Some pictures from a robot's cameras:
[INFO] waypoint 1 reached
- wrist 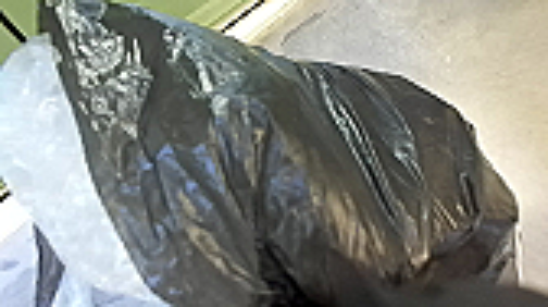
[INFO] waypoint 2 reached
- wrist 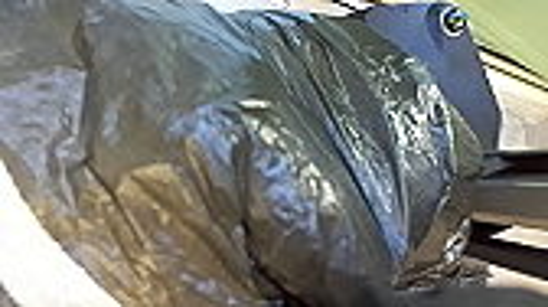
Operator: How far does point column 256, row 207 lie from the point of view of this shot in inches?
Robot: 4.8 inches.
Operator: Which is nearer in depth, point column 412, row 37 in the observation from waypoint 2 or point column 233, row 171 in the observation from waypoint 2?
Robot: Point column 233, row 171 in the observation from waypoint 2.
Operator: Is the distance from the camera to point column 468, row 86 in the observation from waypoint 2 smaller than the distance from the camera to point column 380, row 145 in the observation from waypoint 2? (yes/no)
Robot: No.
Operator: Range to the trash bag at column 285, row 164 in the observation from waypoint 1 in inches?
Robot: 4.6 inches.
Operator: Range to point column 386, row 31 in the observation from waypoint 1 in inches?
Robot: 38.3 inches.
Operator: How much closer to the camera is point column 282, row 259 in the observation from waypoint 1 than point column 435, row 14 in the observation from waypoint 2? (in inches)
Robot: 17.2 inches.
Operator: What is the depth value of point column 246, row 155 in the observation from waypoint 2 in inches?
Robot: 4.9 inches.
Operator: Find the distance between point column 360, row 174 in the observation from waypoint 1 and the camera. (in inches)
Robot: 4.9 inches.
